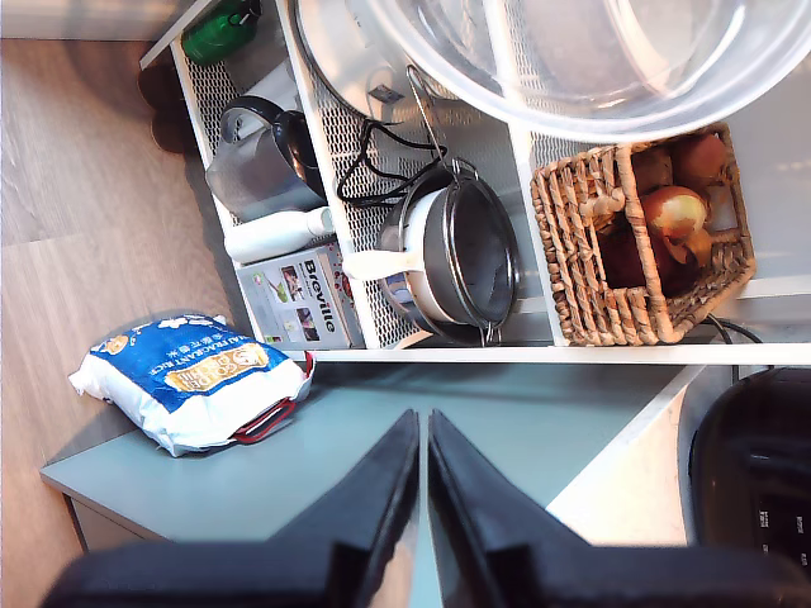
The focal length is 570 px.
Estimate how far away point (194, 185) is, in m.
1.240
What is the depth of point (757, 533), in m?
0.532
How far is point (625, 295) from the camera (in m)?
0.547
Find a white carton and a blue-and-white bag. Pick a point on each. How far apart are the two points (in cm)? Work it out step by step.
White carton: at (299, 302), depth ≈ 100.1 cm
Blue-and-white bag: at (190, 379), depth ≈ 93.6 cm
Difference across the image ≈ 20.6 cm
Depth difference = 100.1 - 93.6 = 6.5 cm
Total distance = sqrt(difference across the image^2 + depth difference^2) = sqrt(20.6^2 + 6.5^2) = 21.6 cm
